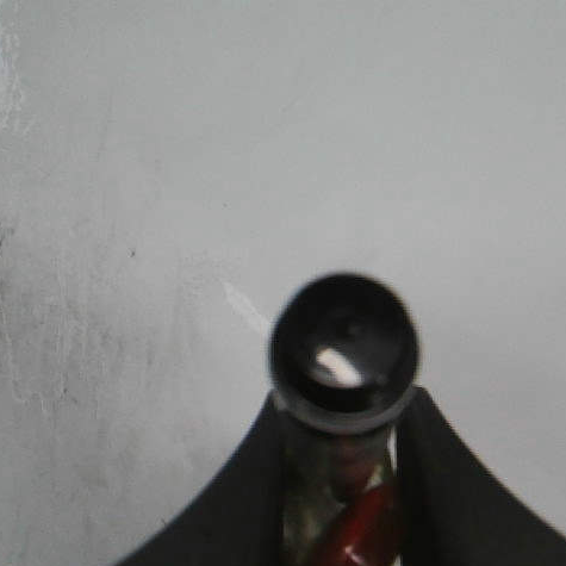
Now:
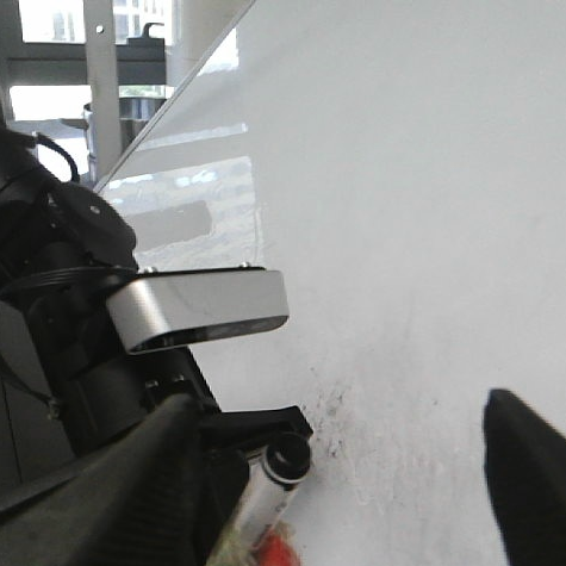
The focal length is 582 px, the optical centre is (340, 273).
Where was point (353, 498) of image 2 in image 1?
[6, 394]
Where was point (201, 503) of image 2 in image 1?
out of view
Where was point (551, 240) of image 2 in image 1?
[310, 11]
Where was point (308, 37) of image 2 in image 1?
out of view
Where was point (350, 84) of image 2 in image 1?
out of view
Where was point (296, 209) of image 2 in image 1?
out of view
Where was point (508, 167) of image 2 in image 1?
out of view
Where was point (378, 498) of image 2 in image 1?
[42, 393]
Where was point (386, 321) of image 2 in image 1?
[72, 130]
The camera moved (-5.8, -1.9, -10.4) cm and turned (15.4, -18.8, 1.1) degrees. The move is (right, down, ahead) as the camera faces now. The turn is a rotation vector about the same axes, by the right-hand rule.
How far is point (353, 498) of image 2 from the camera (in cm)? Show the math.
Match in image 1: (6, 394)
Lens distortion: small
With the camera's turn undone = (6, 394) rotated by (-15.4, 18.8, -1.1) degrees = (212, 550)
Shift in x = 212 − 353 = -141 px
Pixels from centre = 212 − 340 = -128 px
Depth = (focal length × move right − pixels from centre × move ahead) / shift = (582 × (-5.8) − (-128) × (-10.4)) / (-141) = (-3375.6 − 1331.2) / (-141) = -4706.8 / (-141) = 33.4 cm
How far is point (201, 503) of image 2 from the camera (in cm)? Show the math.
Match in image 1: out of view, so can't triangulate
Depth ≈ 24.7 cm
